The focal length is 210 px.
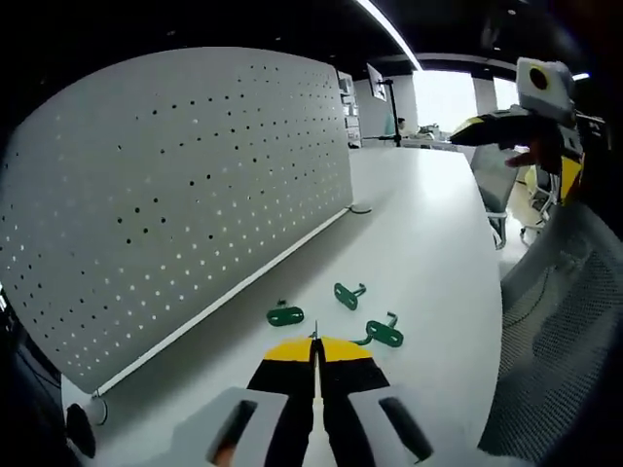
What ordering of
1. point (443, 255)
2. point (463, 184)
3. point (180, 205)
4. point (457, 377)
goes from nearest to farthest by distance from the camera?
point (457, 377) < point (180, 205) < point (443, 255) < point (463, 184)

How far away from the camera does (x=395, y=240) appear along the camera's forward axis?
1.193 feet

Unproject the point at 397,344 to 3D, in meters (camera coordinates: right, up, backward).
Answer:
(0.087, -0.107, -0.182)

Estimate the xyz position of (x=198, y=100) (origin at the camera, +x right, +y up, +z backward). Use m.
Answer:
(-0.145, 0.176, -0.183)

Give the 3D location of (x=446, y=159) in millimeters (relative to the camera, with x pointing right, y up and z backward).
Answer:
(878, 545, -1081)

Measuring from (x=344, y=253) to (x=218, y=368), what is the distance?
267mm

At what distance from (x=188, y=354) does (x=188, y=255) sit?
0.433 feet

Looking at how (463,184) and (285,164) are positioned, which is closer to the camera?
(285,164)

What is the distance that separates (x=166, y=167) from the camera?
7.23 inches

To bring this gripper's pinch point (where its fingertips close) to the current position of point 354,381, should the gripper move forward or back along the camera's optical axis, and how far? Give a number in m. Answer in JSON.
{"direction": "back", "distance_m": 0.062}

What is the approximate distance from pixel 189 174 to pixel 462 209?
0.59 meters

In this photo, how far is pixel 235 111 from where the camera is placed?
229 millimetres

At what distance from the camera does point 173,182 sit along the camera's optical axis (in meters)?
0.20

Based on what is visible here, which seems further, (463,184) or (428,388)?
(463,184)

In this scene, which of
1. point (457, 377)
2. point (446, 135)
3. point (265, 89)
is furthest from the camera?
point (446, 135)

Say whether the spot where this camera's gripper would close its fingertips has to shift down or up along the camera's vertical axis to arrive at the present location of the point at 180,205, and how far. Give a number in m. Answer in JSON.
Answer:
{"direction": "up", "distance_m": 0.094}

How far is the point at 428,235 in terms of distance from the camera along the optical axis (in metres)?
0.36

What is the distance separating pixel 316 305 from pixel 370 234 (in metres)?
0.20

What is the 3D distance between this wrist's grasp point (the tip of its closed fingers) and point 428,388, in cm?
14.3

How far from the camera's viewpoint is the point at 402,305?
0.23m

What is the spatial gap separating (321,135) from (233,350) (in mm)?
402

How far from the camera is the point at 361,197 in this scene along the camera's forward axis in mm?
587

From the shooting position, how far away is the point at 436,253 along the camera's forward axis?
0.31 metres

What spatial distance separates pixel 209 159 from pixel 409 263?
1.073 feet

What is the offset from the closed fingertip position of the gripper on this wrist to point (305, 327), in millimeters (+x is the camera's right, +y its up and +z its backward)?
(-8, -53, -108)

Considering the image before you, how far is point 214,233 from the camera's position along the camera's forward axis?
0.26 m
